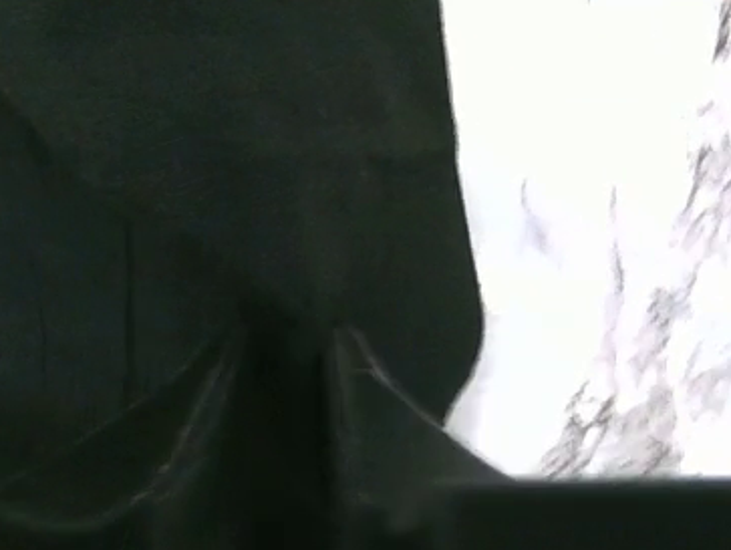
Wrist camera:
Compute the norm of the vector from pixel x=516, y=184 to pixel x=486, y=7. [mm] 38
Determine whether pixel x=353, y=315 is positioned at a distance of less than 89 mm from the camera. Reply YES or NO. NO
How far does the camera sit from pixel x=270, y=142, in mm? 160
